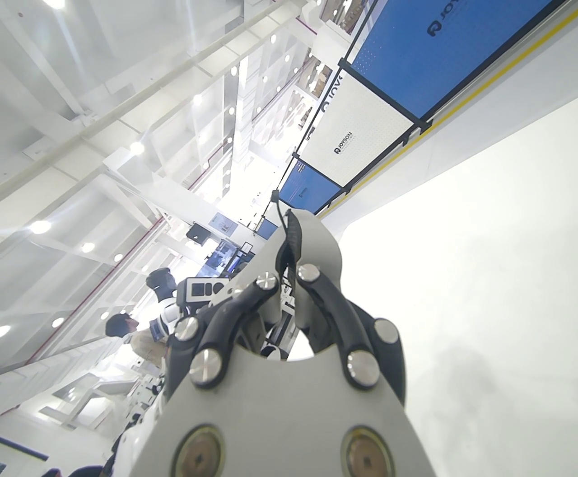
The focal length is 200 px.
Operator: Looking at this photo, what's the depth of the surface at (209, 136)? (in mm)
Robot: It's about 4670 mm away.
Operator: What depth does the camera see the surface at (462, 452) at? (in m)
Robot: Depth: 0.191 m.
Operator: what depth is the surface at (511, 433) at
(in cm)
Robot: It's roughly 17.1 cm from the lens.
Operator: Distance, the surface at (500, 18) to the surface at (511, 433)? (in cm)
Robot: roughly 219.9 cm
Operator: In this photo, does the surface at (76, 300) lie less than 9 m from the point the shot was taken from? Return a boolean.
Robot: True
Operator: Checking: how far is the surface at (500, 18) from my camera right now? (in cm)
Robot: Around 130.5 cm.
